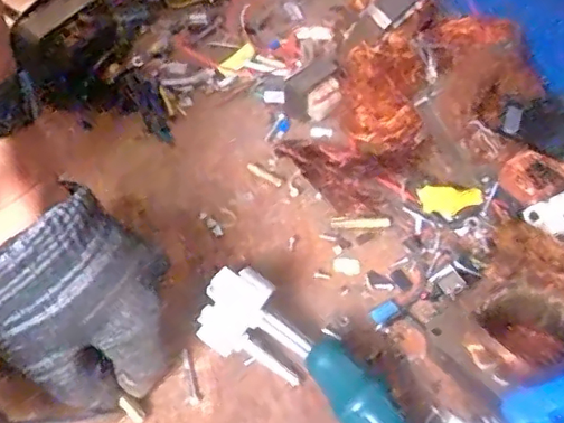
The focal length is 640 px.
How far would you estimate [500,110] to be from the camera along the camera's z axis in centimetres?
43.4

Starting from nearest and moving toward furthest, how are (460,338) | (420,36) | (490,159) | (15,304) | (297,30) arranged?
(15,304) → (460,338) → (490,159) → (420,36) → (297,30)

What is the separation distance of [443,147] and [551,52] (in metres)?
0.19

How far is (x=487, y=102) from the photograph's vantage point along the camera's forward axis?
44.2 cm

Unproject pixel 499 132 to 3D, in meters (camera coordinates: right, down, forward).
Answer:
(0.150, -0.054, 0.438)

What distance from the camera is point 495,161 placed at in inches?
17.20

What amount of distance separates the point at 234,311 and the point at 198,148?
0.18 m

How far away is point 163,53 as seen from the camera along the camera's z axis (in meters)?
0.59

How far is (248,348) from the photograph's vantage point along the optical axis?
14.87 inches

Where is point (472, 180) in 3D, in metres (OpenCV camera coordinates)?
(0.138, -0.022, 0.459)

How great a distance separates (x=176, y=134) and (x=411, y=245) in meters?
0.21

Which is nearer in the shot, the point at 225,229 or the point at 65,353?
the point at 65,353

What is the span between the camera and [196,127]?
0.52m

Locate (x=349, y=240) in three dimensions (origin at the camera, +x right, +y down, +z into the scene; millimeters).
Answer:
(47, 20, 443)

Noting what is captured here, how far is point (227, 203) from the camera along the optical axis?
46.9cm

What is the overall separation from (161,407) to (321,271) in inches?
5.28

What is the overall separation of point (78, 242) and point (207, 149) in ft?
0.68

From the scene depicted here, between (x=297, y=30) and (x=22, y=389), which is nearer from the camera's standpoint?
(x=22, y=389)

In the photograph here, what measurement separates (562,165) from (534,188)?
0.075ft

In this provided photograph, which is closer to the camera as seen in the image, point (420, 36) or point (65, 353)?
point (65, 353)

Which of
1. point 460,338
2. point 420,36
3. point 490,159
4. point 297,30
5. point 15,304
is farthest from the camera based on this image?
point 297,30

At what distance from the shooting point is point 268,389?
0.37 meters

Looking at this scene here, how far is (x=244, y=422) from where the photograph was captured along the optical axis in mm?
364
